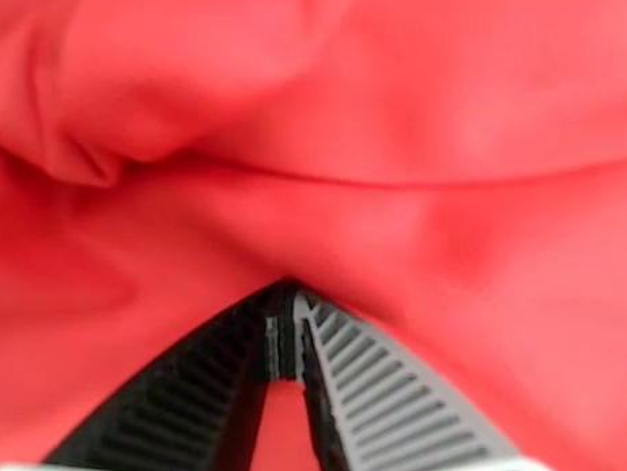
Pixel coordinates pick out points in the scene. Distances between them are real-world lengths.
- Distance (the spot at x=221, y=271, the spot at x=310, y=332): 0.027 meters
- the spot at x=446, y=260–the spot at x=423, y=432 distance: 0.040 meters
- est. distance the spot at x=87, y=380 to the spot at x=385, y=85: 0.082 meters
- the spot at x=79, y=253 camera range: 0.128 meters
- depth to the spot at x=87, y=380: 0.125 meters
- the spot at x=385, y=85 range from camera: 0.113 meters
